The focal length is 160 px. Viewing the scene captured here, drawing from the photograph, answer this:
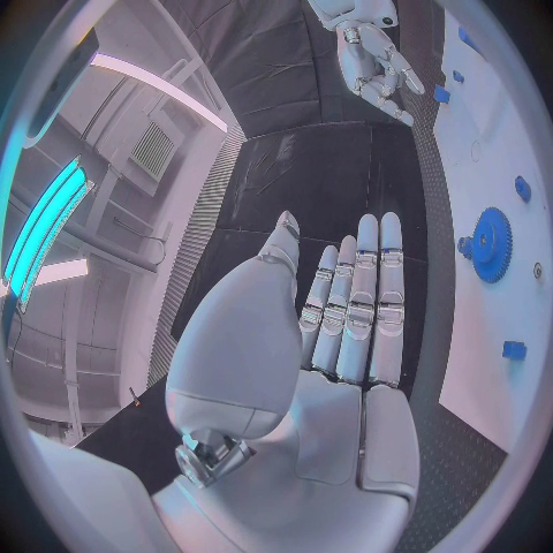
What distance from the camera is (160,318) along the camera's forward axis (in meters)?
1.174

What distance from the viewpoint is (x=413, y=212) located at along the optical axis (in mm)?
617

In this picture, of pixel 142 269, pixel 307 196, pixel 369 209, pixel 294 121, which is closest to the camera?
pixel 369 209

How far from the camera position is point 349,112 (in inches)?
32.84

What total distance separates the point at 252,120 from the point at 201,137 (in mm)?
1050

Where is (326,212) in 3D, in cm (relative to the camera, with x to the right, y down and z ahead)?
(25.0, -27.8, 76.5)

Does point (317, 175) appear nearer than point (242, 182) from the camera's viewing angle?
Yes

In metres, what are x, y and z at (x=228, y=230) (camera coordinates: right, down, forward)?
(-0.335, -0.257, 0.994)

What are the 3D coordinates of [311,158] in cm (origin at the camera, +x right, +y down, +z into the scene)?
(21.1, -61.8, 87.3)

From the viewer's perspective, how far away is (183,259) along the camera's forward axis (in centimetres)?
120.0

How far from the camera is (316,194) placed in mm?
807

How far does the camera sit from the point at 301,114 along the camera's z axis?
93.5 cm

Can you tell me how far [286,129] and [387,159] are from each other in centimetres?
77.5

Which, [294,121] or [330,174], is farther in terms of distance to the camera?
[294,121]

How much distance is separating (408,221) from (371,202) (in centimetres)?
21.5

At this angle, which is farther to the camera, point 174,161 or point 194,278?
point 174,161

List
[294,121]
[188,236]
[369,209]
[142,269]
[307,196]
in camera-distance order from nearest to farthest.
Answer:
[369,209], [307,196], [294,121], [188,236], [142,269]

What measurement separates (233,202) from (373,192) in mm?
901

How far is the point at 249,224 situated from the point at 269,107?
806 mm

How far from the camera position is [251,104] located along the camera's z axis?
3.061 ft

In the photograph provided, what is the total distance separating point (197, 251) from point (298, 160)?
92.6 centimetres

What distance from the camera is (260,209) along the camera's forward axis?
91.9 centimetres

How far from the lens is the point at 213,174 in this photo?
126.4 cm
